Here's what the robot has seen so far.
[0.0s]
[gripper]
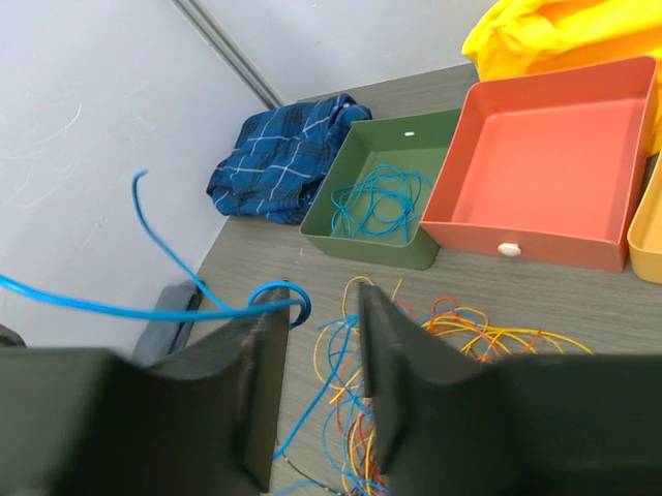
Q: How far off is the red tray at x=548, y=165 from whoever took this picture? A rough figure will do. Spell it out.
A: Forty-five centimetres
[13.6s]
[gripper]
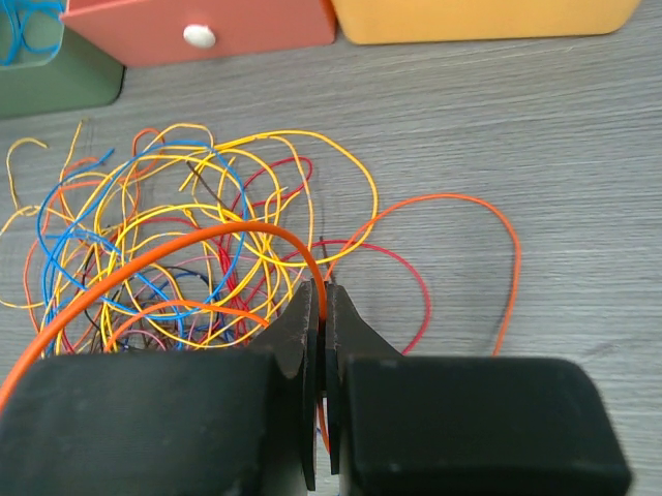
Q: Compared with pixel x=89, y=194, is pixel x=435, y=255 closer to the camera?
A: Yes
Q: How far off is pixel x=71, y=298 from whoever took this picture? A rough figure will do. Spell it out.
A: Thirty centimetres
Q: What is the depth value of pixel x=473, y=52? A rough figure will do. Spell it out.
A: Twenty-seven centimetres
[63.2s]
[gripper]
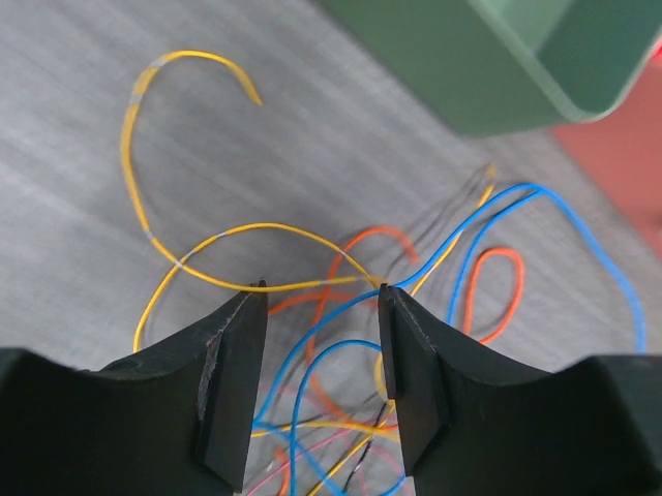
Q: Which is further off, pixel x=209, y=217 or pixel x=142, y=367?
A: Pixel x=209, y=217
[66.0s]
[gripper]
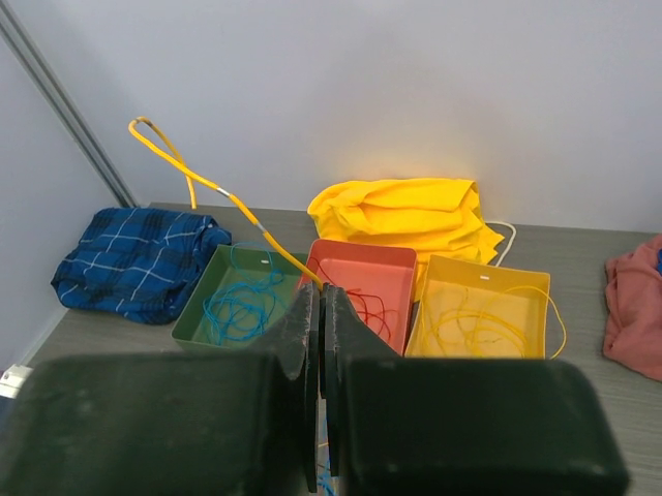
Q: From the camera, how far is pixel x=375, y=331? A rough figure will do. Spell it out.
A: Sixty-five centimetres
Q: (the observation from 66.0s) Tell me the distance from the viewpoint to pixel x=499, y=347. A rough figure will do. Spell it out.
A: Sixty-one centimetres
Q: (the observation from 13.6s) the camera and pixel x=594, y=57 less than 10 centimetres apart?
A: No
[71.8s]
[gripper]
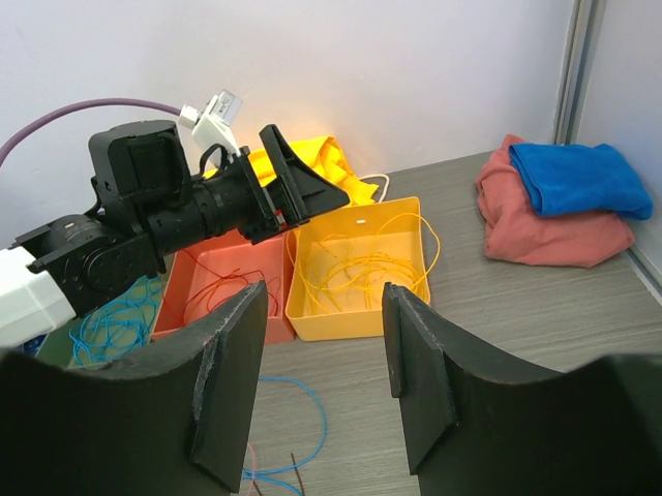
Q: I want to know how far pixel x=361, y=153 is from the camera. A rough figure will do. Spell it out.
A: Seventy-four centimetres
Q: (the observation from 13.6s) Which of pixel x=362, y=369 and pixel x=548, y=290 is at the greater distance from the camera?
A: Pixel x=548, y=290
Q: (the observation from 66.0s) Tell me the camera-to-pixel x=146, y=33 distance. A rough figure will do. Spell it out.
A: Sixty-six centimetres
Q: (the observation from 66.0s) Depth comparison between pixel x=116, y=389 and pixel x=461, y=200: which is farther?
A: Pixel x=461, y=200
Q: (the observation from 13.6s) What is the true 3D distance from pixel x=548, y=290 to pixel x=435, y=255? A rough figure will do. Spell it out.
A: Seven centimetres
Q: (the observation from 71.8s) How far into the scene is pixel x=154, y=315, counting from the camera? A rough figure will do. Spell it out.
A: Sixty-five centimetres
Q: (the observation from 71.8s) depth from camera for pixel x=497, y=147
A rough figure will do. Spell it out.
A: Seventy-five centimetres
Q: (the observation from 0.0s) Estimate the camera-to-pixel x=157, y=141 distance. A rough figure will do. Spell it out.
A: Seventy-five centimetres
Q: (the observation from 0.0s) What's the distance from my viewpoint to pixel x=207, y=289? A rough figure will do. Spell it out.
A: Seventy centimetres
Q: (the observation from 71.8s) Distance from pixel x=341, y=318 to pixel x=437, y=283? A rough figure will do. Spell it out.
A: Fifteen centimetres
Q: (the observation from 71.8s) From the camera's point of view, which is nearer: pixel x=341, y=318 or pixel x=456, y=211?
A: Pixel x=341, y=318
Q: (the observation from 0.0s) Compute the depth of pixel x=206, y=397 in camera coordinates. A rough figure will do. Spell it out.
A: Five centimetres
